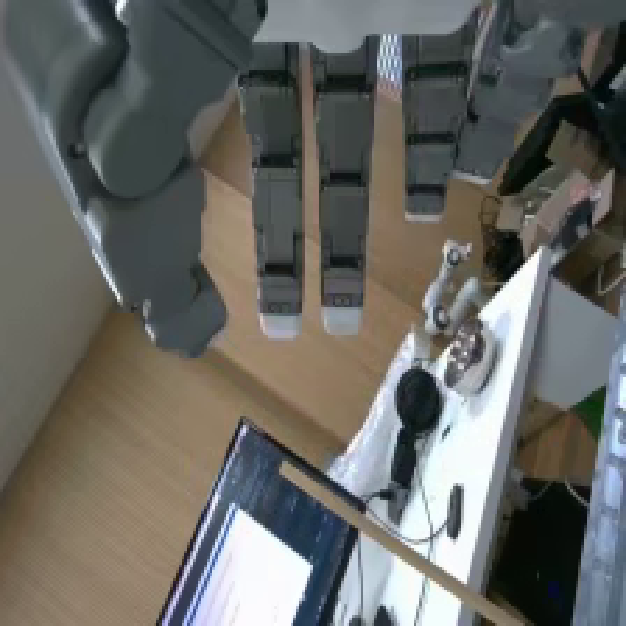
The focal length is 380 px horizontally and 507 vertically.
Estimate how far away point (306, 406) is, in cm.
245.8
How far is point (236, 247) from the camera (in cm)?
273.3
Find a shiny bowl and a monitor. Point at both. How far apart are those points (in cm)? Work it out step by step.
Shiny bowl: pixel (470, 359), depth ~ 66.4 cm
Monitor: pixel (252, 546), depth ~ 83.1 cm
Gap in the image plane ~ 52.0 cm
Depth gap = 83.1 - 66.4 = 16.7 cm
Total distance = sqrt(gap in the image plane**2 + depth gap**2) = sqrt(52.0**2 + 16.7**2) = 54.6 cm
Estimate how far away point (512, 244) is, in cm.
269.8
